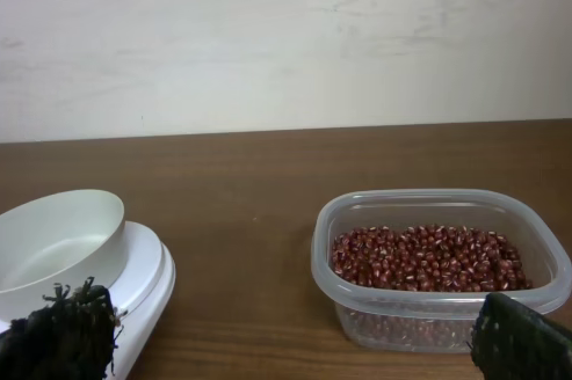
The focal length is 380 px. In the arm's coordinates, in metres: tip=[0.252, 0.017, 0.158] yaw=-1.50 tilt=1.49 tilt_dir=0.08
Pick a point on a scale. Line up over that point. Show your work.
Scale: pixel (142, 287)
Going straight down, the gripper lands: below the image
Gap right in the image ~ -0.137 m
Gap up in the image ~ 0.144 m
Image right, in the arm's axes = (cos(yaw), sin(yaw)) = (cos(-1.50), sin(-1.50)) = (0.071, -0.997)
Image up, in the arm's axes = (-sin(yaw), cos(yaw)) = (0.997, 0.071)
Move = gap right * image right + gap up * image up = -0.137 * (0.071, -0.997) + 0.144 * (0.997, 0.071) = (0.134, 0.147) m
New position = tip + move = (0.252, 0.017) + (0.134, 0.147) = (0.386, 0.164) m
Length of the move = sqrt(0.134**2 + 0.147**2) = 0.199 m
Lined up before the move (within 0.02 m)? 0.199 >= 0.02, so no
